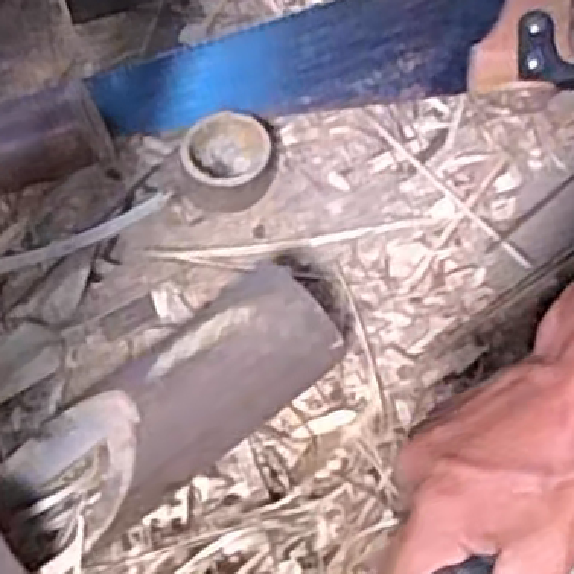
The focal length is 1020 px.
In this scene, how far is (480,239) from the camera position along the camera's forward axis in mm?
670

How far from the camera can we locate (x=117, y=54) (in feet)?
2.536

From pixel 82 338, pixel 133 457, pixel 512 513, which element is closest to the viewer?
pixel 512 513

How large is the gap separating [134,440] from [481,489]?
229mm

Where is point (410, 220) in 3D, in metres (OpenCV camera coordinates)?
(0.083, -0.045, 0.687)

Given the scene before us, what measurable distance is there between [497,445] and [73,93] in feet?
1.309

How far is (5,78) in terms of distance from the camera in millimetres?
757

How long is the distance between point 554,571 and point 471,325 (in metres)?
0.252

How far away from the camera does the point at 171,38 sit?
0.788 metres

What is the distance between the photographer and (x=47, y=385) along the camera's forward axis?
0.650 metres

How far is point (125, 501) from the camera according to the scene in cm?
57.2

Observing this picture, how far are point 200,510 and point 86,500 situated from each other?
0.223 ft

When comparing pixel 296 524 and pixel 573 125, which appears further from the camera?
pixel 573 125

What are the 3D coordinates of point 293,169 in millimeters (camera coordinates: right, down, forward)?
(4, -83, 720)

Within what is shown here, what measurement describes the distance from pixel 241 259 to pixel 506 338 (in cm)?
18.1

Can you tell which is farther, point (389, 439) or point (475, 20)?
point (475, 20)

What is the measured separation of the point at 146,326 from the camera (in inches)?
26.33

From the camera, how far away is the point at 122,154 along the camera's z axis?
2.369 feet

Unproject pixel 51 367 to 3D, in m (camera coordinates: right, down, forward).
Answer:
(-0.150, 0.051, 0.653)

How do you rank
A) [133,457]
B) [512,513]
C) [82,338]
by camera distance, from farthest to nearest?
[82,338]
[133,457]
[512,513]

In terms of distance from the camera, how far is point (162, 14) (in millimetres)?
795

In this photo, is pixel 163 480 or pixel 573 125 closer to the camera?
pixel 163 480

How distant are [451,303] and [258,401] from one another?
14.8 centimetres
